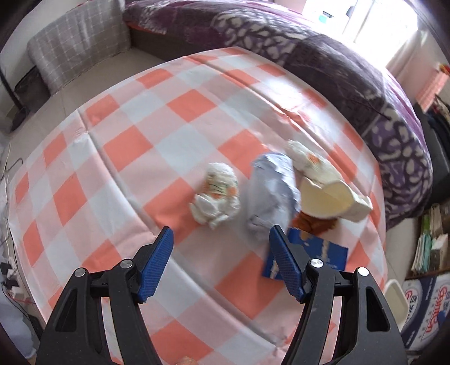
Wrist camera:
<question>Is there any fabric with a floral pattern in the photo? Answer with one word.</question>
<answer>Yes</answer>
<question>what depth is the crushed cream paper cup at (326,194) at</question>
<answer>About 15.2 centimeters.</answer>
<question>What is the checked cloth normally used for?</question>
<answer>It is normally used to cover and protect a table.</answer>
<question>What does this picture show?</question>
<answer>Two dark gripper fingers reach over a surface covered with a pink and white checked cloth, where a small pile of crumpled and flat items lies.</answer>
